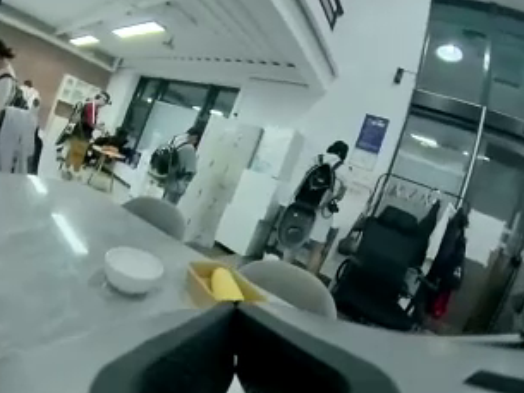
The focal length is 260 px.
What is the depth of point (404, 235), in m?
1.83
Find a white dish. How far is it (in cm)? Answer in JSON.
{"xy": [134, 270], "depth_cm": 39.3}
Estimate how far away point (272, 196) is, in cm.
289.6
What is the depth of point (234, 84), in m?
4.16
